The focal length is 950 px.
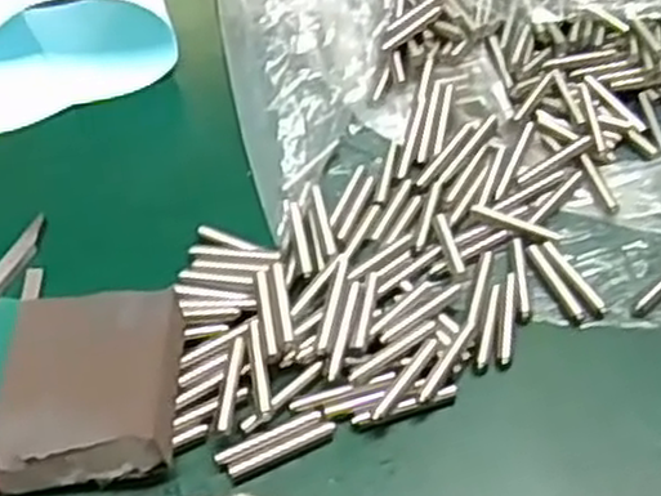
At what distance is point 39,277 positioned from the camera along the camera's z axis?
0.478 metres

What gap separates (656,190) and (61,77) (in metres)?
0.354

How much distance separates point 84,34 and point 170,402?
28.0cm

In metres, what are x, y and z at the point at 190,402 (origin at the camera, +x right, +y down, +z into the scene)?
(-0.060, 0.067, 0.421)

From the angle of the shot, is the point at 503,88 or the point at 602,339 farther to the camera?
the point at 503,88

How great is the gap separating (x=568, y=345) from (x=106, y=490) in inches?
8.59

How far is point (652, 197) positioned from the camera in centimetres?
51.0

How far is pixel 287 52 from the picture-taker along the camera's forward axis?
52.8 centimetres

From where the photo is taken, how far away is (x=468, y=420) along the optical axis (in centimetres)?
42.8

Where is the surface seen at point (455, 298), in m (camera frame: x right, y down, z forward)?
(0.061, 0.024, 0.456)

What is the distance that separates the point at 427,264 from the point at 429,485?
4.48 inches

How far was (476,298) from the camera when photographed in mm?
464

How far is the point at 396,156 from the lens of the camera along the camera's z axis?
0.529 meters

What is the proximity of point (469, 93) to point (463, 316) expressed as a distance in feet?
0.473

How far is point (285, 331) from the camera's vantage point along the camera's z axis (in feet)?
1.420

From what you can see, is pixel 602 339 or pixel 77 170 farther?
pixel 77 170

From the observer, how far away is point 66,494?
0.406 meters

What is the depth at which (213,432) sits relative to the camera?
413 millimetres

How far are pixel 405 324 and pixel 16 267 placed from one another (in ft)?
0.637

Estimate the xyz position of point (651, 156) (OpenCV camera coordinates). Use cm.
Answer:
(18.5, -5.3, 53.4)
